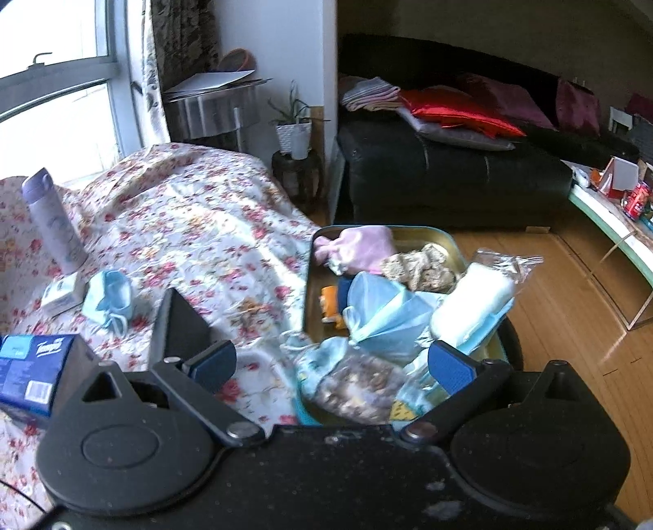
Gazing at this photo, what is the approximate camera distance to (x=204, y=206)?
0.496 m

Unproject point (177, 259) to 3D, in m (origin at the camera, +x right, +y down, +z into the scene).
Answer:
(-0.216, -0.013, 0.386)

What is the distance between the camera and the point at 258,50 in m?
0.917

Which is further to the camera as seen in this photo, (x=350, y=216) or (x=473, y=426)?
(x=350, y=216)

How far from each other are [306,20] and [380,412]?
1.225 meters

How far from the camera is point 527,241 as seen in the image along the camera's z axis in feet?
3.521

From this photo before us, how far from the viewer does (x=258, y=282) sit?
358mm

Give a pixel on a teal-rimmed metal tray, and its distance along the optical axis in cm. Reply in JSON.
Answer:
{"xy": [433, 234], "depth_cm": 41.7}

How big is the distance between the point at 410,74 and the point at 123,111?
1.797 m

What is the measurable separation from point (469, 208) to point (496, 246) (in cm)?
18.9

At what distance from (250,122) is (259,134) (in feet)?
0.690

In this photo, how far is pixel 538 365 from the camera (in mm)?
648

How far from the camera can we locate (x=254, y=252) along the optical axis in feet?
1.329

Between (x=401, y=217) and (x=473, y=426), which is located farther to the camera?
(x=401, y=217)

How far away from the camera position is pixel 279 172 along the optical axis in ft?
3.635

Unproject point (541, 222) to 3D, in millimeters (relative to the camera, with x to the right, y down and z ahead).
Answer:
(904, -201, 1087)

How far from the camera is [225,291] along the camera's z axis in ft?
1.108

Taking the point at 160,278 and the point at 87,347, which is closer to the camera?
the point at 87,347
